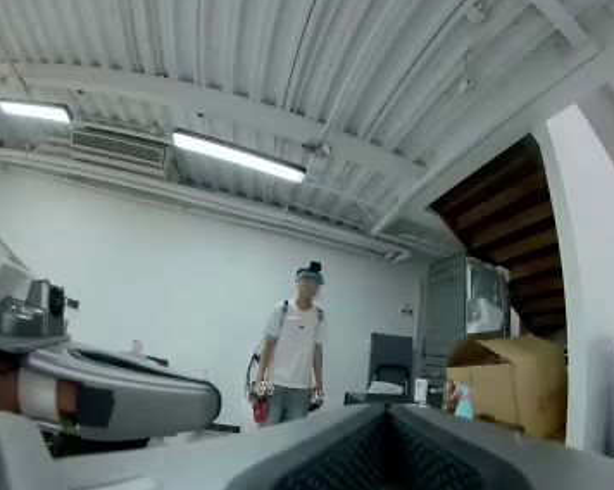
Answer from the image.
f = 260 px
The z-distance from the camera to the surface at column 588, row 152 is 1.4 m.
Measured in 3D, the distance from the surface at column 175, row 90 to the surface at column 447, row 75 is 2.0 m.
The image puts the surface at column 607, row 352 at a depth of 0.7 m.
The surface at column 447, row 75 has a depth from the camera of 1.4 m.
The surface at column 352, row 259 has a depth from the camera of 3.6 m.
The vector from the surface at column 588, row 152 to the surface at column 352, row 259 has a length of 3.0 m.
